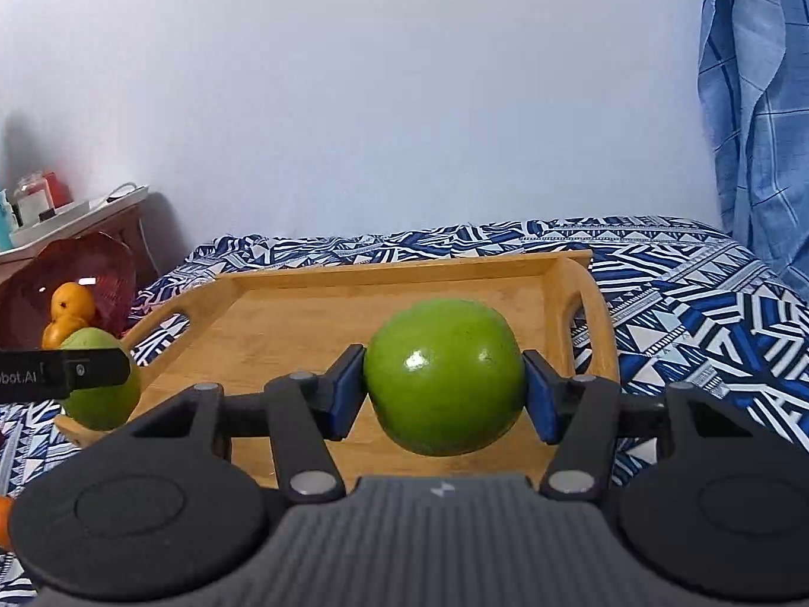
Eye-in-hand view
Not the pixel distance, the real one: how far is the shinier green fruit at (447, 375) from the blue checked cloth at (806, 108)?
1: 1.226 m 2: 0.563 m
2: 0.563 m
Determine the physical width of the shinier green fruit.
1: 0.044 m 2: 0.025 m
1: 0.044 m
